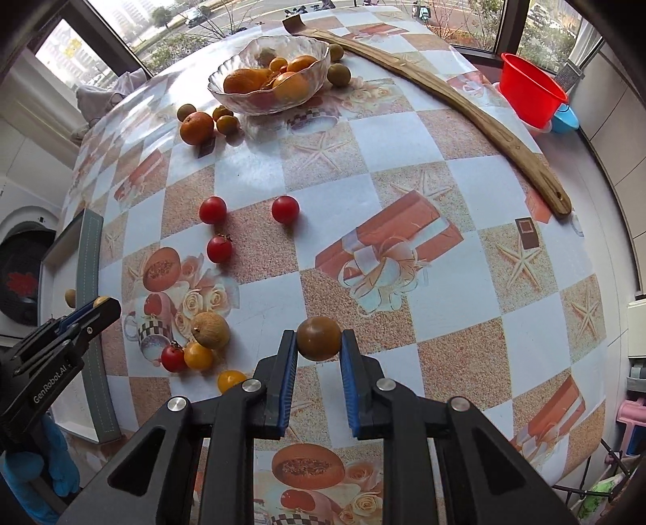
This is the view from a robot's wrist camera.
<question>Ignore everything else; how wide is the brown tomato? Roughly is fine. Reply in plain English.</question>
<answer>21 mm</answer>
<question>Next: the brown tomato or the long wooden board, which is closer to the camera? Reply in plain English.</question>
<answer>The closer one is the brown tomato.</answer>
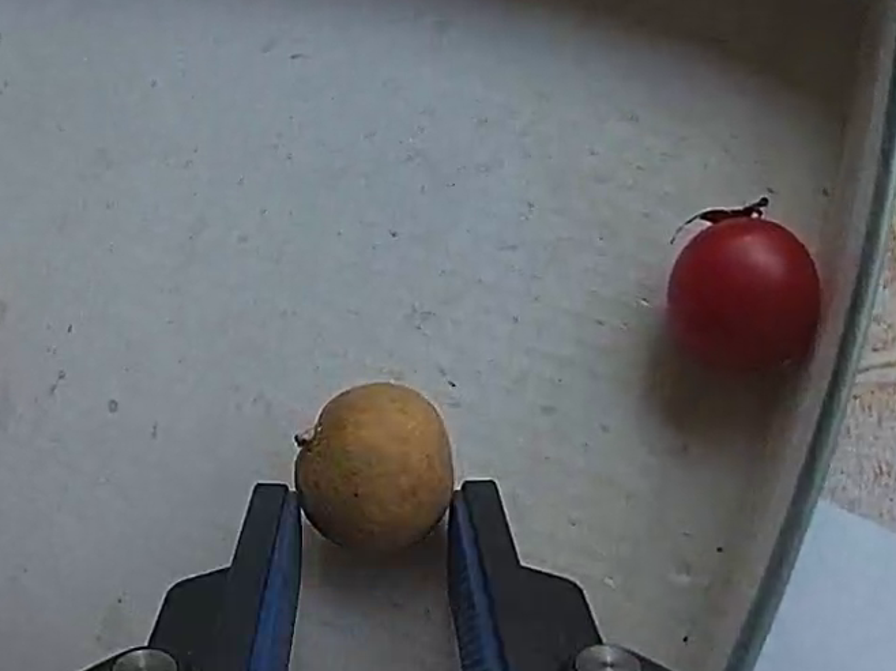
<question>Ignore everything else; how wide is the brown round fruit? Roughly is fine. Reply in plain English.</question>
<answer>22 mm</answer>
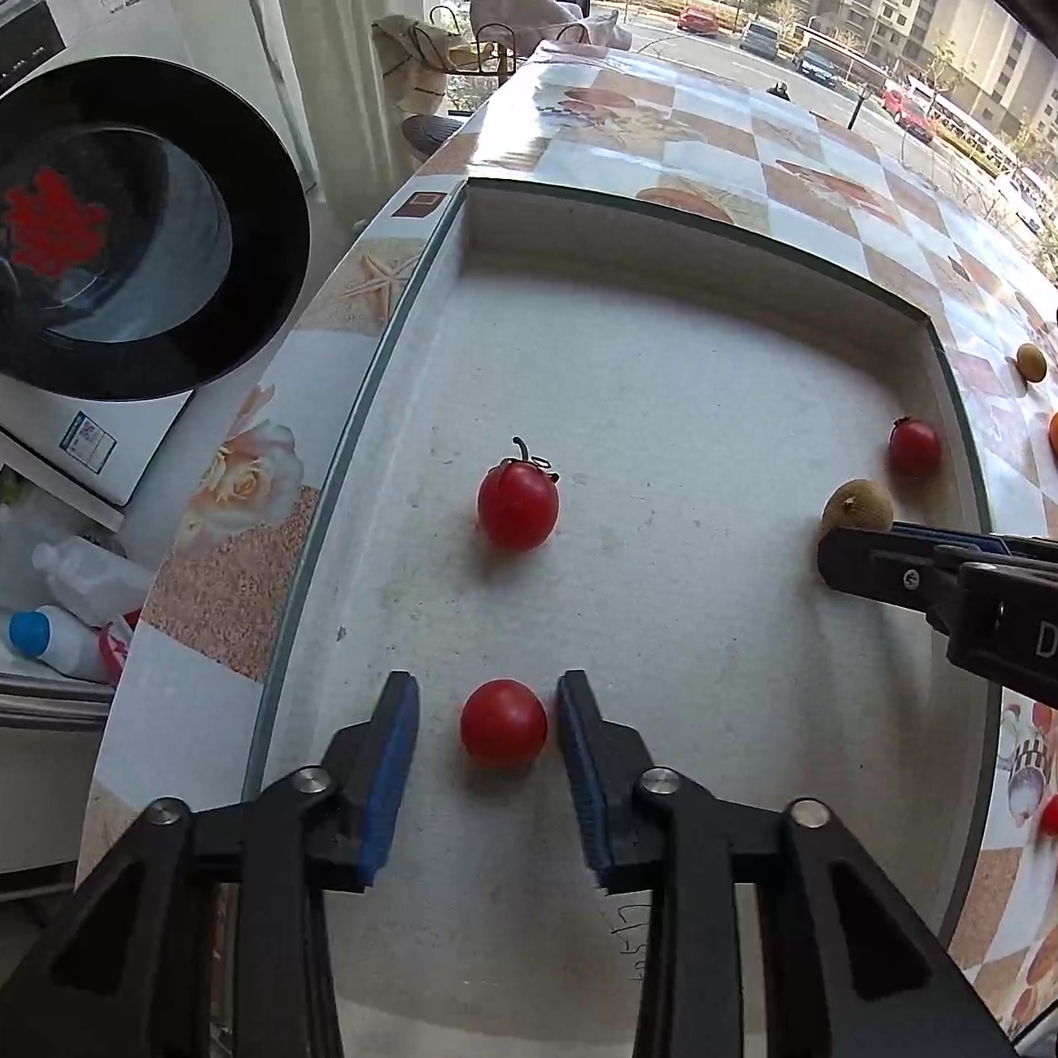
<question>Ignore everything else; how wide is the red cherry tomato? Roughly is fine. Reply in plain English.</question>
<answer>20 mm</answer>
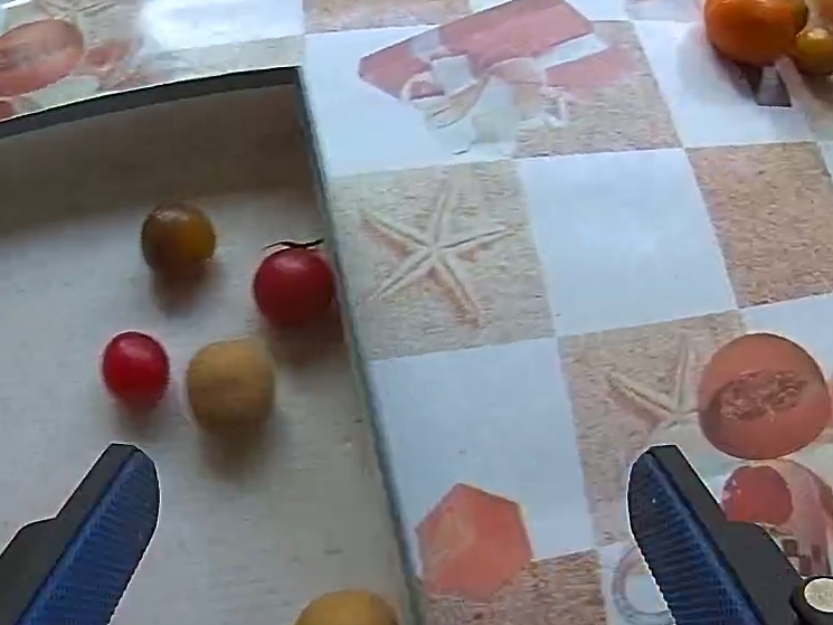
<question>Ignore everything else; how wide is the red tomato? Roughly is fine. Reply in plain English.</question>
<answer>23 mm</answer>
